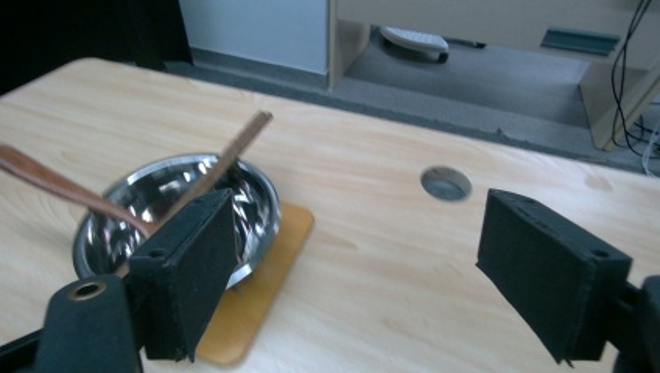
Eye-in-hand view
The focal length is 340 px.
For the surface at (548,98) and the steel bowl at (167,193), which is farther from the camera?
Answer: surface at (548,98)
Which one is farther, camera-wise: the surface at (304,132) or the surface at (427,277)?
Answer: surface at (304,132)
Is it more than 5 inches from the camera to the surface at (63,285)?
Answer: Yes.
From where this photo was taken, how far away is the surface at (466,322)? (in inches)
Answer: 9.3
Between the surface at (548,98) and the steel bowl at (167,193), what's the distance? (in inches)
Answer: 70.1
